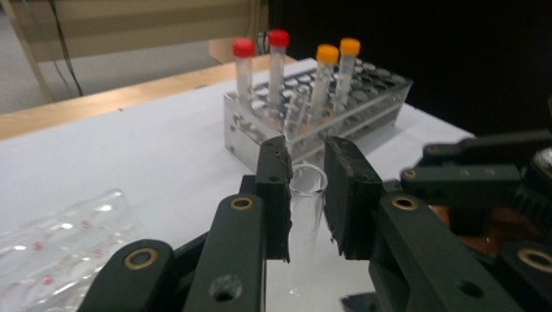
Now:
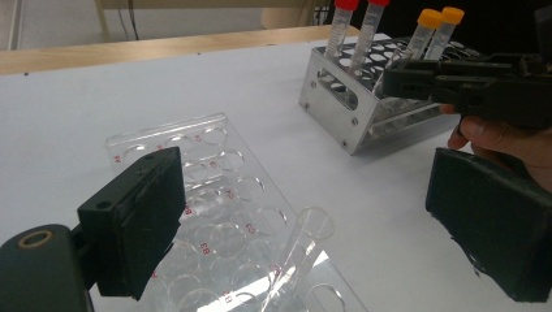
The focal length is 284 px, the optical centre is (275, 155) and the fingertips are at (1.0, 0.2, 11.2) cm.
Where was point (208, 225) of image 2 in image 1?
out of view
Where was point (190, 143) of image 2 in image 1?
[78, 231]
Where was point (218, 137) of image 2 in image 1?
[111, 217]
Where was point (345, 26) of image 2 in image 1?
[249, 71]
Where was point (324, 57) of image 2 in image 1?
[236, 103]
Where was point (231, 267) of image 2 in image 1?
out of view
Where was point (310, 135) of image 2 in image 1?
[236, 180]
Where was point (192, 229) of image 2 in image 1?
out of view
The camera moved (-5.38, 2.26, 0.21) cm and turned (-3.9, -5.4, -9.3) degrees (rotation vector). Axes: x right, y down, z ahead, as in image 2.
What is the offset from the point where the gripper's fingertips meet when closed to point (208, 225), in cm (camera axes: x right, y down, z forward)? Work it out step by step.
In image 1: out of view, so can't triangulate
Depth ≈ 14.4 cm
Right of the camera = (x - centre x) * depth / focal length = (208 - 275) * 14.4 / 284 = -3.4 cm
Down from the camera = (y - centre y) * depth / focal length = (225 - 155) * 14.4 / 284 = 3.5 cm
From the fingertips = (right, down, depth) - fingertips = (-3.4, 3.5, 14.4) - (1.0, 0.2, 11.2) = (-4.4, 3.3, 3.2) cm
Would the fingertips close on that exact spot? no
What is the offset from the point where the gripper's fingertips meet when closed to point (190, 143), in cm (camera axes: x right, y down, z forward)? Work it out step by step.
In image 1: (78, 231)
Lens distortion: small
With the camera's turn undone = (78, 231) rotated by (3.9, 5.4, 9.3) degrees = (110, 179)
Shift in x = 110 - 190 = -80 px
Pixels from centre = 110 - 275 = -165 px
Depth = (focal length * move right - pixels from centre * move ahead) / shift = (284 * (-5.38) - (-165) * 0.21) / (-80) = (-1527.92 - (-34.65)) / (-80) = -1493.27 / (-80) = 18.7 cm
Right of the camera = (x - centre x) * depth / focal length = (190 - 275) * 18.7 / 284 = -5.6 cm
Down from the camera = (y - centre y) * depth / focal length = (143 - 155) * 18.7 / 284 = -0.8 cm
From the fingertips = (right, down, depth) - fingertips = (-5.6, -0.8, 18.7) - (1.0, 0.2, 11.2) = (-6.6, -1.0, 7.5) cm
Would the fingertips close on that exact spot? no
